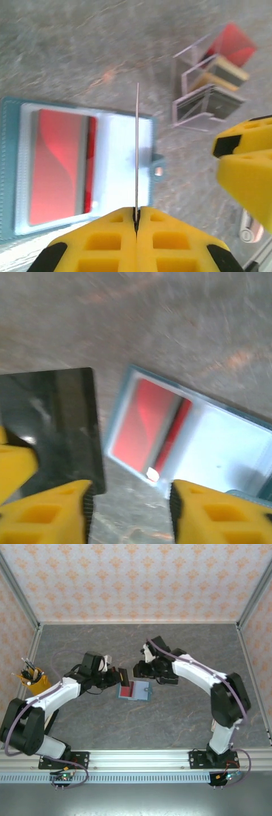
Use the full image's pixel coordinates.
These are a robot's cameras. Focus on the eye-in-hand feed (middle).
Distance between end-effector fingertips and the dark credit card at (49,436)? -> 6.2 cm.
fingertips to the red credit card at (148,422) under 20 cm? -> Yep.
